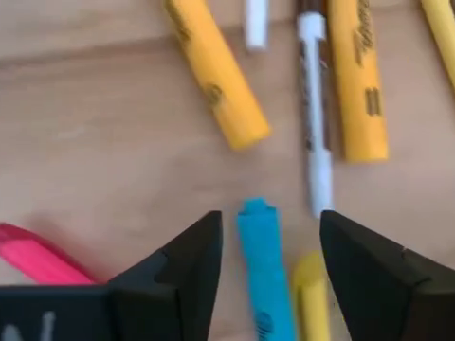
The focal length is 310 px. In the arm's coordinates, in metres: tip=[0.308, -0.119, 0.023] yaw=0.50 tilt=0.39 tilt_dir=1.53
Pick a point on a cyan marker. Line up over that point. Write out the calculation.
Cyan marker: pixel (261, 260)
Going straight down, the gripper lands at: (261, 218)
Offset right in the image: about 0.000 m
Offset up in the image: about -0.018 m
Image right, in the arm's axes = (cos(yaw), sin(yaw)) = (cos(0.50), sin(0.50)) = (0.878, 0.479)
Image up, in the arm's axes = (-sin(yaw), cos(yaw)) = (-0.479, 0.878)
Move = offset right * image right + offset up * image up = 0.000 * (0.878, 0.479) + (-0.018) * (-0.479, 0.878) = (0.009, -0.016) m
New position = tip + move = (0.308, -0.119) + (0.009, -0.016) = (0.317, -0.135) m
Distance to move = sqrt(0.009^2 + (-0.016)^2) = 0.018 m
Lined up before the move (within 0.02 m)? 0.018 < 0.02, so yes
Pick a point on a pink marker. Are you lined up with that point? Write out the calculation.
Pink marker: pixel (30, 253)
Going straight down, the gripper lands at: (261, 218)
Offset right in the image: about -0.091 m
Offset up in the image: about -0.013 m
Image right, in the arm's axes = (cos(yaw), sin(yaw)) = (cos(0.50), sin(0.50)) = (0.878, 0.479)
Image up, in the arm's axes = (-sin(yaw), cos(yaw)) = (-0.479, 0.878)
Move = offset right * image right + offset up * image up = -0.091 * (0.878, 0.479) + (-0.013) * (-0.479, 0.878) = (-0.074, -0.055) m
New position = tip + move = (0.308, -0.119) + (-0.074, -0.055) = (0.234, -0.174) m
Distance to move = sqrt((-0.074)^2 + (-0.055)^2) = 0.092 m
Lined up (within 0.02 m)? 0.092 >= 0.02, so no
